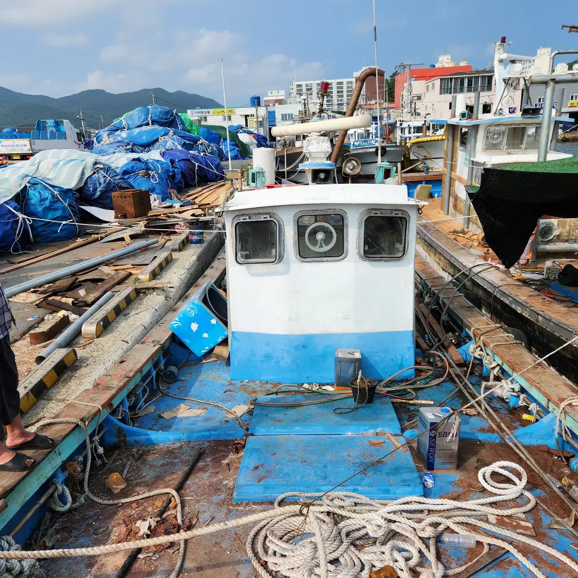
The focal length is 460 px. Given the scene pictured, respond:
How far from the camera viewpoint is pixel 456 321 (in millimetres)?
6676

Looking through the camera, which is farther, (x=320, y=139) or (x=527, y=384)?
(x=320, y=139)

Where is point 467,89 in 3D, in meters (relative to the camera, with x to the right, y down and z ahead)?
(16.83, -18.78, 42.94)

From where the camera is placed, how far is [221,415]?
15.3ft

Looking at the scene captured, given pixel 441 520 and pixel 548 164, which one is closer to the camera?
pixel 441 520

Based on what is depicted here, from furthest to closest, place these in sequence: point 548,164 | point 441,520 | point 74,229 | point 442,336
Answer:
1. point 74,229
2. point 442,336
3. point 548,164
4. point 441,520

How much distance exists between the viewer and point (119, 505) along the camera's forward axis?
11.5 feet

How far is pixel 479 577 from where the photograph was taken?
2838 millimetres

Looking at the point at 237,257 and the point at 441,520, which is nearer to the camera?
the point at 441,520

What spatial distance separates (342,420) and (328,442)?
31 centimetres

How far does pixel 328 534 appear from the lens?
304cm

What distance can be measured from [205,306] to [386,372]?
2.38 m

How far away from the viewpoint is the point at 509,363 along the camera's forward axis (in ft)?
15.5

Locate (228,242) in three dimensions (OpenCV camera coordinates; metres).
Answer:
(-0.65, -0.50, 4.89)

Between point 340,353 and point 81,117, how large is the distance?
53.0 m

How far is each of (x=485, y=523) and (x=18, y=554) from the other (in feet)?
9.76

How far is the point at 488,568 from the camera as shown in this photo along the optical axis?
114 inches

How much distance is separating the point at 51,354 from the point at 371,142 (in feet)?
70.2

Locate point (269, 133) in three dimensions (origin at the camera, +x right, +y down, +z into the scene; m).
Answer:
(-1.70, -13.18, 38.75)

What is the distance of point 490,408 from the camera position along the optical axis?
14.9ft

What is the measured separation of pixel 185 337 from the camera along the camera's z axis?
5.69 meters

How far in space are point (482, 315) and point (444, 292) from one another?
122cm

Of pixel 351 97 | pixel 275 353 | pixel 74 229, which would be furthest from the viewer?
pixel 74 229
